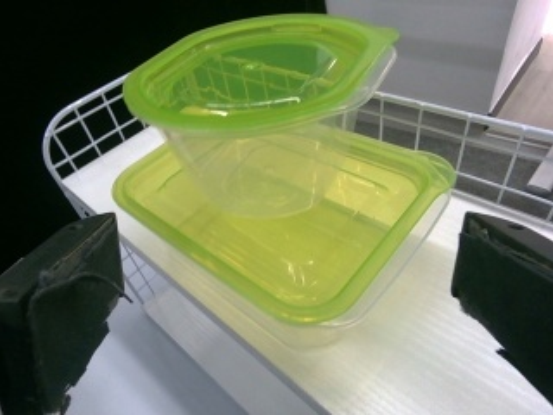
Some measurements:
camera-to-square lidded green container @ (x=296, y=251) distance: 16.1 cm.
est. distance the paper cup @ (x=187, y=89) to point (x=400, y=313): Not in frame.
camera depth of the green lid @ (x=261, y=95): 19.6 cm.
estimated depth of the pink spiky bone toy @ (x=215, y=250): Not found.
